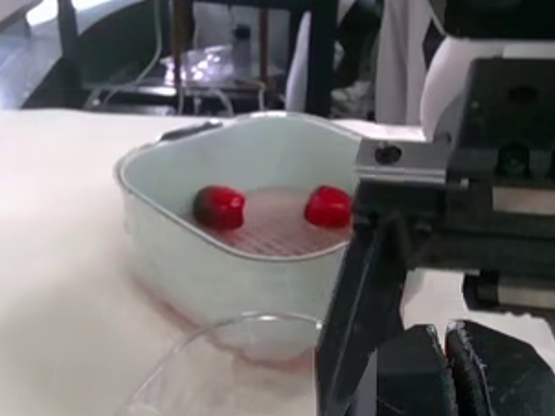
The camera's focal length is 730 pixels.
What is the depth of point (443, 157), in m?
0.144
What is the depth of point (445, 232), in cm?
15.3
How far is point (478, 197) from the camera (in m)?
0.142
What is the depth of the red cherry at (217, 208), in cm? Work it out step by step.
Real size ≈ 3.1 cm
Edge pixels: (193, 208), (243, 208)
Apparent size = 243 - 193 = 50 px
Distance from the camera = focal length * real size / apparent size = 730 * 3.1 / 50 = 45.3 cm
